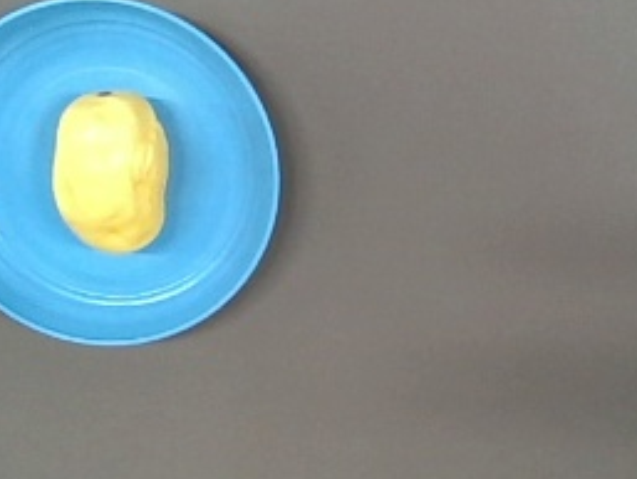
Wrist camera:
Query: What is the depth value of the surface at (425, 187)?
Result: 559 millimeters
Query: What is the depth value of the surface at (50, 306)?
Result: 575 millimeters
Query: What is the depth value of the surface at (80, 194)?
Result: 517 millimeters
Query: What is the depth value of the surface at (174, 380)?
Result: 595 millimeters
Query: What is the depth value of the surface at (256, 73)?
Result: 547 millimeters
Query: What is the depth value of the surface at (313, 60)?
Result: 544 millimeters
